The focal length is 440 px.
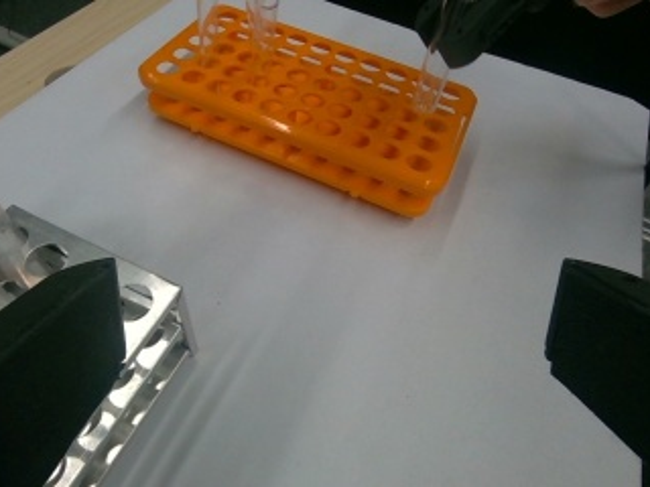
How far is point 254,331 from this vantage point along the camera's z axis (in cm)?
26.7

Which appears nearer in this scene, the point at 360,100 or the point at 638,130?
the point at 360,100

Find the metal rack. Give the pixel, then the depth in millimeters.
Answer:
[159, 305], 190 millimeters

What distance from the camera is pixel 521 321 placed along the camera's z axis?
29.9cm

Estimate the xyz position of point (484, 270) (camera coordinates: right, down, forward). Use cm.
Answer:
(11.1, 1.9, 31.8)

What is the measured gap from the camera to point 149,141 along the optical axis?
0.346m

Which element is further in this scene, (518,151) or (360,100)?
(518,151)

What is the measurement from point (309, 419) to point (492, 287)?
0.156 m

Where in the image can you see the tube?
[427,82]

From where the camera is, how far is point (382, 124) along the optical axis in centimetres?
32.2

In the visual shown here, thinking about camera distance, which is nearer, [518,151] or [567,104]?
[518,151]

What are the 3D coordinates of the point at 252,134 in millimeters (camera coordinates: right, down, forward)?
(-56, -83, 335)

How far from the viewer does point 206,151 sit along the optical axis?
34.8 cm

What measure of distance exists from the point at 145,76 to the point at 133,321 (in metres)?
0.218

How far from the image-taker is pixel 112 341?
0.081 meters

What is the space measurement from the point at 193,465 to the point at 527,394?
0.641 ft

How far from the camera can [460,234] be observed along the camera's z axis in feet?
1.097

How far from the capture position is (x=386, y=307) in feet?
0.952

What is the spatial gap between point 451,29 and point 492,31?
0.78 inches
